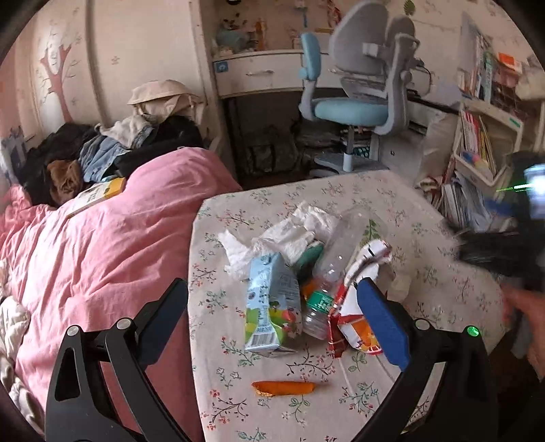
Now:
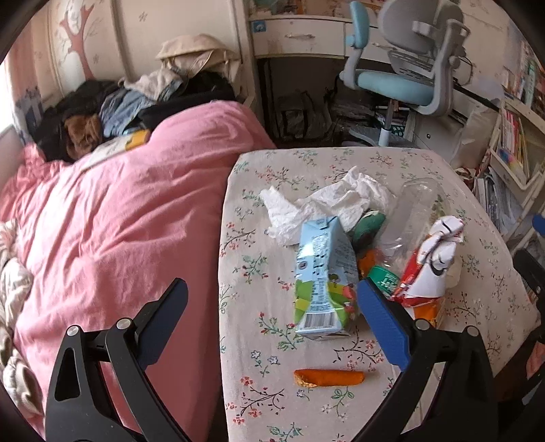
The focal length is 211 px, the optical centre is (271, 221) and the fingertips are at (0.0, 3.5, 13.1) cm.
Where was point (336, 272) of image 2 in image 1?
[277, 300]
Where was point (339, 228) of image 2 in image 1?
[281, 262]
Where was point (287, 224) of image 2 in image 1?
[240, 262]
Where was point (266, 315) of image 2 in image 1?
[227, 338]
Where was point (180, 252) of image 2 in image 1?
[156, 291]
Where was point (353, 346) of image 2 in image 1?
[304, 360]
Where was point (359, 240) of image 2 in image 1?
[301, 270]
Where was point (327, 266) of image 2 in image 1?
[268, 295]
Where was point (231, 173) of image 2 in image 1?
[195, 219]
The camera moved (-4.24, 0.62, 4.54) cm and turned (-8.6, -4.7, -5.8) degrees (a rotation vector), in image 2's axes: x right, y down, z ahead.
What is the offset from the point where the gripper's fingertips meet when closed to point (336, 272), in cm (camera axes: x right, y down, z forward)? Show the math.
Match in image 1: (277, 300)
Lens distortion: too large to triangulate
Estimated depth ≈ 18.5 cm
Right of the camera ≈ 6.0 cm
Down from the camera ≈ 4.8 cm
Offset = (right, down, depth) - fingertips = (6.0, 4.8, 18.5) - (0.0, 3.5, 13.1) = (6.0, 1.3, 5.4) cm
Between the fingers? no
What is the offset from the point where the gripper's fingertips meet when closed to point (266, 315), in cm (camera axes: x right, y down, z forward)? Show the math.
Match in image 1: (227, 338)
Lens distortion: too large to triangulate
Estimated depth ≈ 20.4 cm
Right of the camera ≈ -0.4 cm
Down from the camera ≈ 9.8 cm
Offset = (right, down, depth) - fingertips = (-0.4, 9.8, 20.4) - (0.0, 3.5, 13.1) = (-0.4, 6.3, 7.3) cm
Between the fingers? no
